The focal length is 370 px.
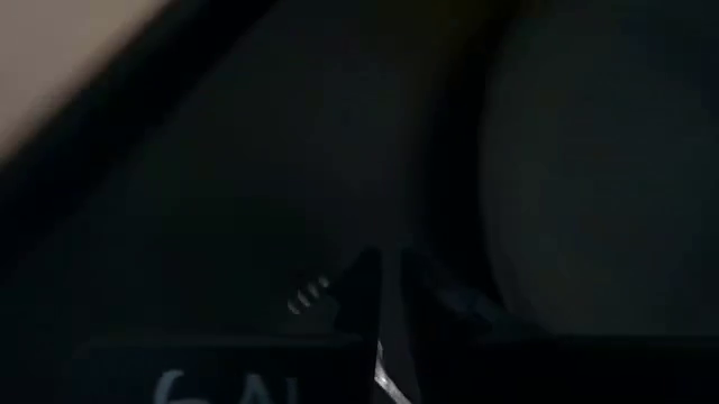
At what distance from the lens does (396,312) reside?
0.18m

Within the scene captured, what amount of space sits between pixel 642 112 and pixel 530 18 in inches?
3.22

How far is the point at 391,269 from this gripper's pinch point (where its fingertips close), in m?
0.07

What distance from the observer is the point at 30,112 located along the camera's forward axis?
5.25 inches

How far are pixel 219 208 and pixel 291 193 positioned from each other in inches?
1.22

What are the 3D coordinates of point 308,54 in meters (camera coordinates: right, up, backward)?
(-0.024, 0.068, -0.161)

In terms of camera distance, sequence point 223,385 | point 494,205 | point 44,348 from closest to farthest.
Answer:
point 223,385 → point 44,348 → point 494,205

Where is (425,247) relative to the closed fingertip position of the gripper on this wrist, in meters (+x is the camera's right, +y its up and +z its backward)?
(0.021, -0.001, -0.070)

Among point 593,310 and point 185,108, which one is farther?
point 593,310

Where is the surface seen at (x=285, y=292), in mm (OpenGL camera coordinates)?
(-34, -39, -164)

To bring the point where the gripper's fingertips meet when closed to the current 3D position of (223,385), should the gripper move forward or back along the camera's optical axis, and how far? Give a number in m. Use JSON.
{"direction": "back", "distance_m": 0.075}

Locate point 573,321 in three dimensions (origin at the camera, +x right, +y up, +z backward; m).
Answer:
(0.112, -0.061, -0.191)

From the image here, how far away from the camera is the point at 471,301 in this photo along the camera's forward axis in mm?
72

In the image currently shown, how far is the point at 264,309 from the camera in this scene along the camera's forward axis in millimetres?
161

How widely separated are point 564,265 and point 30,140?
9.29 inches

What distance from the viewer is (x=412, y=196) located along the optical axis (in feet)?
0.58

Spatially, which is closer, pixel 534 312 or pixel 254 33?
pixel 254 33

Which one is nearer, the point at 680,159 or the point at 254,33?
the point at 254,33

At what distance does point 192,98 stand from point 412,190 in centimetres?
10.5

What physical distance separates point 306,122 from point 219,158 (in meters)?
0.04

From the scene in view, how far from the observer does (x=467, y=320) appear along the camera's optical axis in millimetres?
64

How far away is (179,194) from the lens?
5.89 inches

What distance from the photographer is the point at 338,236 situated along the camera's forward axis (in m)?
0.17

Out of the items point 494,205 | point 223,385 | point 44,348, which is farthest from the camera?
point 494,205

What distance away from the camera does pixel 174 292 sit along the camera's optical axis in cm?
15.0

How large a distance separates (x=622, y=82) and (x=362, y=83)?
0.14m

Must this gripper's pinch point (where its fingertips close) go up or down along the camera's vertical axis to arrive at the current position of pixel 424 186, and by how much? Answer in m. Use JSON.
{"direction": "up", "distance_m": 0.028}
